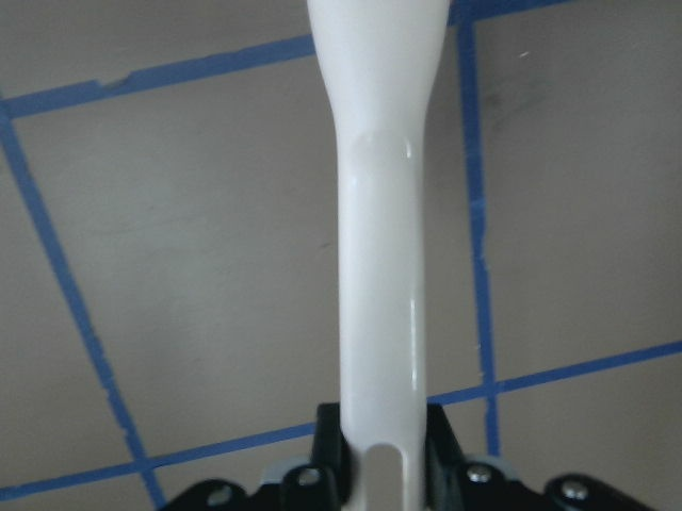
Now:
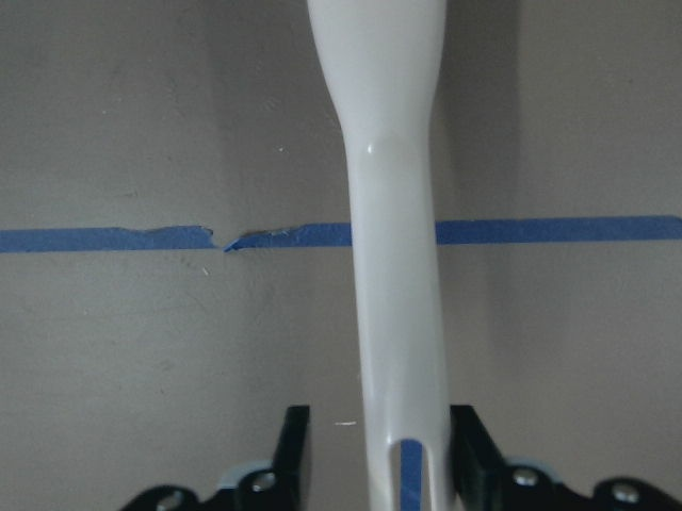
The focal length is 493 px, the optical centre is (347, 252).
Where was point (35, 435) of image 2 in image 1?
[457, 232]
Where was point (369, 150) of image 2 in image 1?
moved
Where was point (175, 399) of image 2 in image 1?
[569, 177]
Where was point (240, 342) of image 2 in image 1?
[621, 118]
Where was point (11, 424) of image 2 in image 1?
[438, 225]
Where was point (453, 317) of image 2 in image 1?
out of view
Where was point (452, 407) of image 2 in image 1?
on the gripper
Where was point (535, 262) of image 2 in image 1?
out of view
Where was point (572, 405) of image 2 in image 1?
out of view
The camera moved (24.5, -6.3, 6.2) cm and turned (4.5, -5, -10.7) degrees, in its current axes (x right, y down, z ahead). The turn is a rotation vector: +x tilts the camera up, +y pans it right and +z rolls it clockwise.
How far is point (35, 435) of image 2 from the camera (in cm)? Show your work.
Match in image 1: (457, 232)
Lens distortion: small
With the camera's turn undone = (457, 232) rotated by (-4.5, 5, 10.7) degrees = (501, 296)
Shift in x = 501 - 35 = 466 px
Pixels from centre = 501 - 347 = 154 px
Depth = (focal length * move right - pixels from centre * move ahead) / shift = (493 * 24.5 - 154 * 6.2) / 466 = (12078.5 - 954.8) / 466 = 11123.7 / 466 = 23.9 cm
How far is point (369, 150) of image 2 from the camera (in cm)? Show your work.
Match in image 1: it moved, so can't triangulate
Depth: about 13.4 cm
